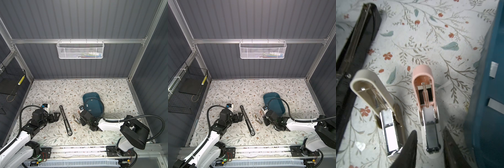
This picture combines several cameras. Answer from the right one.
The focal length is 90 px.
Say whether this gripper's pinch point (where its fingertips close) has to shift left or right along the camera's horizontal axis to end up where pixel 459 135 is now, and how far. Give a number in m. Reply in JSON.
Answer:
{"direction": "right", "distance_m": 0.047}

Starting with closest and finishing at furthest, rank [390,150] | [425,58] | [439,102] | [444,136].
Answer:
[444,136], [390,150], [439,102], [425,58]

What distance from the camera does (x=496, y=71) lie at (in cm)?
14.4

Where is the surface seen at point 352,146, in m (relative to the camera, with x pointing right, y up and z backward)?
(-0.094, -0.084, -0.148)

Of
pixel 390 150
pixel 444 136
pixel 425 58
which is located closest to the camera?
pixel 444 136

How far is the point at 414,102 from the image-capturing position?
0.154 m

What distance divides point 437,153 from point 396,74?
0.128 metres

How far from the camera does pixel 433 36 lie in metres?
0.186

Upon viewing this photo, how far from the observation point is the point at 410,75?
0.552ft

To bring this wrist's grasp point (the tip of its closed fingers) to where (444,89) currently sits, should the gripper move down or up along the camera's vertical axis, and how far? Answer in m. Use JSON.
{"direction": "up", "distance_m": 0.039}

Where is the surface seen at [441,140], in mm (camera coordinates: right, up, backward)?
(29, -68, -120)

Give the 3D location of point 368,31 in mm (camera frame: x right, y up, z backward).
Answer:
(-94, 91, -183)

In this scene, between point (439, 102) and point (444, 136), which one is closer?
point (444, 136)

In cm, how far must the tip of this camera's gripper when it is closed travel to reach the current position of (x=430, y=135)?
3.3

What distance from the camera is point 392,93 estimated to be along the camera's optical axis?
0.535 feet

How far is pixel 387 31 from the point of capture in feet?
0.664

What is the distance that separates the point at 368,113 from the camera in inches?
6.25

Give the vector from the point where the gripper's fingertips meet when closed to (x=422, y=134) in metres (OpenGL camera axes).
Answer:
(-0.006, -0.017, -0.037)

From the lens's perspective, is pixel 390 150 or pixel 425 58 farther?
pixel 425 58

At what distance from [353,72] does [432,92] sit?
13.6 centimetres

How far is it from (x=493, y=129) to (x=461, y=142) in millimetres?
48

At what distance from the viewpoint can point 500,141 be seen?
119 mm

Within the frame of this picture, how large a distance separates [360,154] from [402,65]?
0.451ft

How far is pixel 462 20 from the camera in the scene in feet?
0.617

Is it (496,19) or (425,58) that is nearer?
(496,19)

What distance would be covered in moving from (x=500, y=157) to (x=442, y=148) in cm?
7.8

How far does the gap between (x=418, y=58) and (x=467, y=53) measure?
9.3 centimetres
